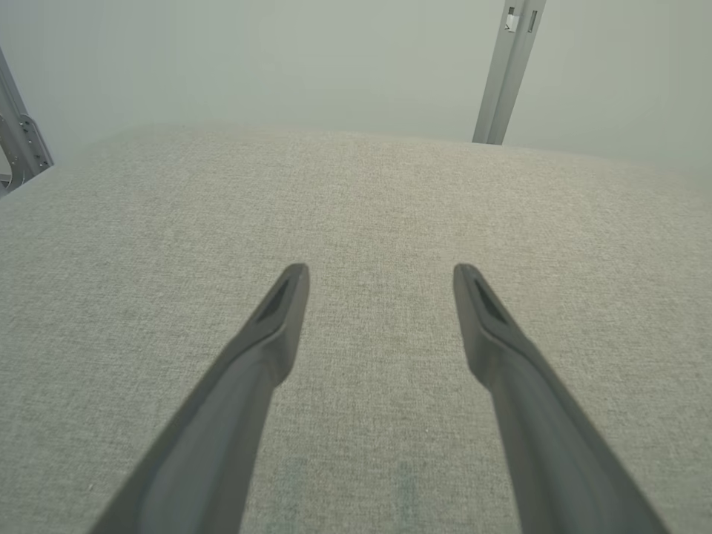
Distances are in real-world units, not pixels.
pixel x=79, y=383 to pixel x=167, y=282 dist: 2.8 in
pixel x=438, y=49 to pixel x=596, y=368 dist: 25.1 in
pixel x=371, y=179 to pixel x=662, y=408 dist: 10.4 in
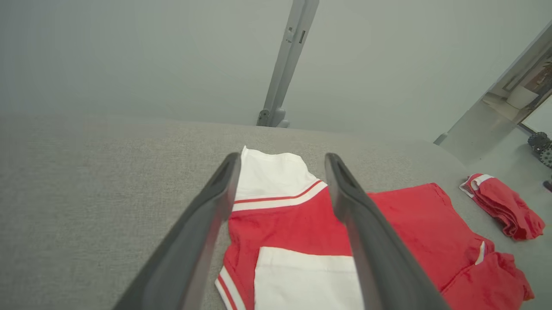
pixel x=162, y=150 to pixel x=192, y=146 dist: 1.7 in
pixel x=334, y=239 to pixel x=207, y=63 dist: 21.0 in
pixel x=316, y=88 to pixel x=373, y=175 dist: 16.8 in
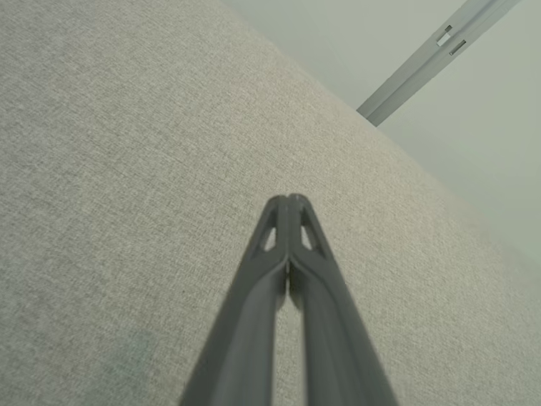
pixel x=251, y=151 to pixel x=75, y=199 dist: 4.9 in
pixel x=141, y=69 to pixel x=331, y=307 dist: 8.7 in
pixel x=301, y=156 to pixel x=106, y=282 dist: 7.1 in
